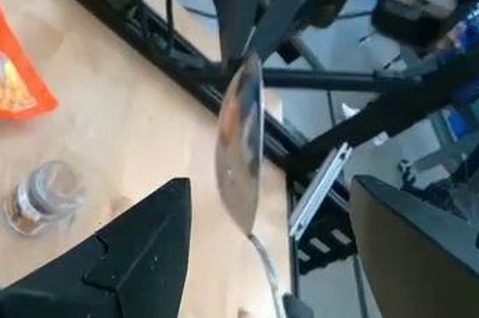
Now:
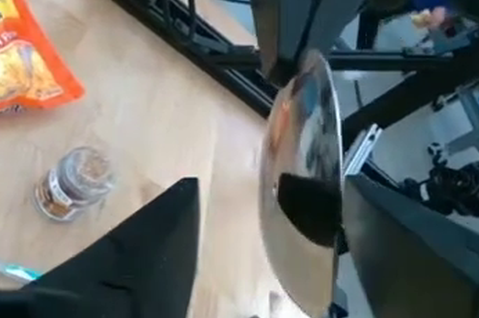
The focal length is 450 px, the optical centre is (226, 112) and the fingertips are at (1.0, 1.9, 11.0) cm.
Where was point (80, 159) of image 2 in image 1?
[52, 173]
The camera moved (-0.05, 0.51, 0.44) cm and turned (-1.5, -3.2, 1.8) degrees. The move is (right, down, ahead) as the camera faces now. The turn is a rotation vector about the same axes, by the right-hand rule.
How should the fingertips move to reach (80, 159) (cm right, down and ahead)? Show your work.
Same point in image 1: (52, 173)
Lens distortion: small
Corrected for the turn = (52, 173) rotated by (1.5, 3.2, -1.8) degrees = (83, 165)
Parallax in y = 165 − 159 = 6 px, too small to triangulate
Depth by eye ≈ 31.4 cm
Right of the camera = (x − centre x) × depth ÷ focal length = (80 − 226) × 31.4 ÷ 450 = -10.2 cm
Down from the camera = (y − centre y) × depth ÷ focal length = (159 − 112) × 31.4 ÷ 450 = 3.3 cm
From the fingertips = (right, down, depth) − fingertips = (-10.2, 3.3, 31.4) − (1.0, 1.9, 11.0) = (-11.2, 1.4, 20.4) cm
Between the fingers? no
